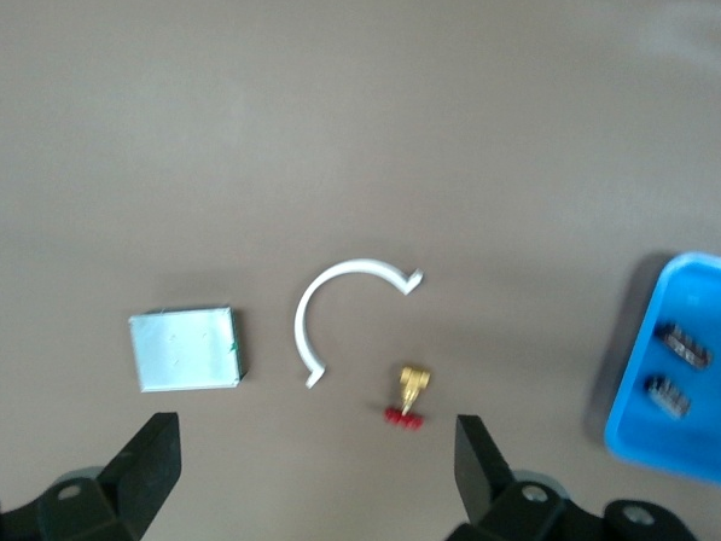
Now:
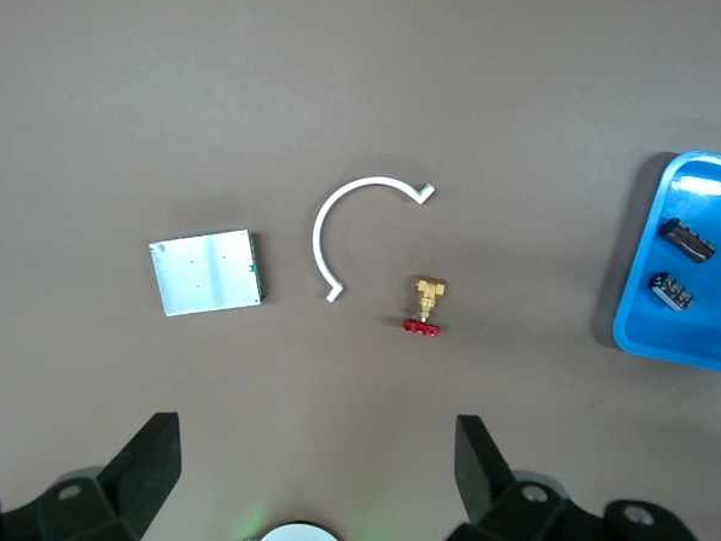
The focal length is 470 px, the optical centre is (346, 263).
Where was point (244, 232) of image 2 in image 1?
[227, 310]
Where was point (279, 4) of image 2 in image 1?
[274, 86]
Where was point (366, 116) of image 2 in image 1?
[356, 200]
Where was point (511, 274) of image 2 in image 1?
[500, 367]
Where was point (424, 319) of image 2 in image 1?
[407, 408]
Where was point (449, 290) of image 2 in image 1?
[435, 379]
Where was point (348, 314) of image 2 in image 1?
[328, 398]
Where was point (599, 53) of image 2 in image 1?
[596, 149]
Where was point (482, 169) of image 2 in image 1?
[473, 259]
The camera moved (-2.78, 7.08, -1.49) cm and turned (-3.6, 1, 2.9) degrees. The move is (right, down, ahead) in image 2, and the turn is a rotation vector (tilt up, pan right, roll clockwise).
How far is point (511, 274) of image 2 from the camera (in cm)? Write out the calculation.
In image 1: (500, 367)
Lens distortion: small
Corrected for the turn = (500, 367) rotated by (3.6, -1, -2.9) degrees = (494, 328)
Shift in y = 328 - 274 = 54 px
Pixels from centre = 328 - 263 = 65 px
Depth = (focal length · move down - pixels from centre · move ahead) / shift = (470 · 7.08 - 65 · (-1.49)) / 54 = (3327.6 - (-96.85)) / 54 = 3424.45 / 54 = 63.4 cm
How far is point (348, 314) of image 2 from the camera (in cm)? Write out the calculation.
In image 1: (328, 398)
Lens distortion: small
Corrected for the turn = (328, 398) rotated by (3.6, -1, -2.9) degrees = (326, 368)
Shift in y = 368 - 314 = 54 px
Pixels from centre = 368 - 263 = 105 px
Depth = (focal length · move down - pixels from centre · move ahead) / shift = (470 · 7.08 - 105 · (-1.49)) / 54 = (3327.6 - (-156.45)) / 54 = 3484.05 / 54 = 64.5 cm
